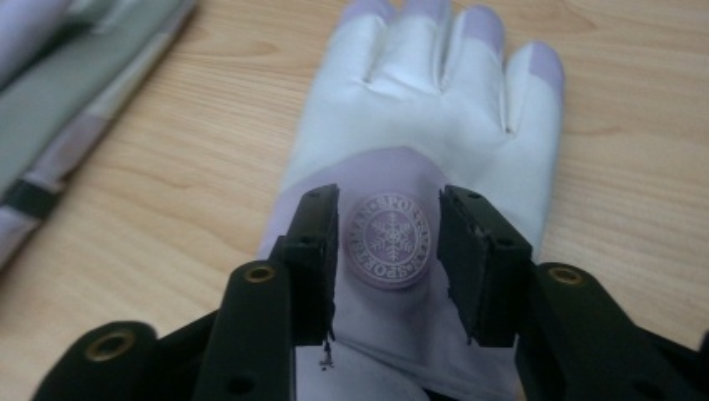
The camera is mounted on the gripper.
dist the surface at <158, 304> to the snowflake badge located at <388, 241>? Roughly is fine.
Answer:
Close to 5 in.
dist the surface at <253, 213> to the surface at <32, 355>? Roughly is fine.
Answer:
Close to 4 in.
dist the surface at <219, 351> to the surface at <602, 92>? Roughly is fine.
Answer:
Close to 8 in.
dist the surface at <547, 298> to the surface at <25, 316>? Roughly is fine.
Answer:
Close to 8 in.
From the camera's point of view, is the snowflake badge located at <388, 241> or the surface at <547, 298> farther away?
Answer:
Farther: the snowflake badge located at <388, 241>
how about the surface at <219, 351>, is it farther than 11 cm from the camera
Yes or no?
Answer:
No
